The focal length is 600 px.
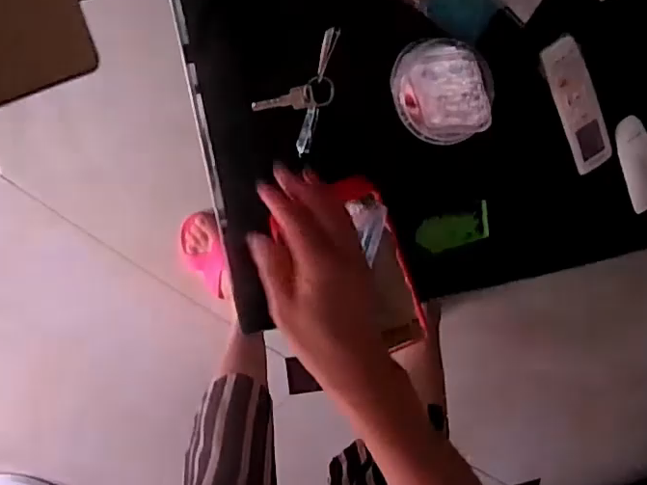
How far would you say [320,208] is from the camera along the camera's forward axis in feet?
1.41

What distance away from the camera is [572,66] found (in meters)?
0.59

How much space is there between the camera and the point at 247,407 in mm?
775

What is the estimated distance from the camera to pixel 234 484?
2.098ft

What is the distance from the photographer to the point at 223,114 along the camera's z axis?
0.58 m

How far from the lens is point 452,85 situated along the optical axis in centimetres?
53.2

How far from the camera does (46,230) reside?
1.01 meters

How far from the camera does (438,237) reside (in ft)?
2.18
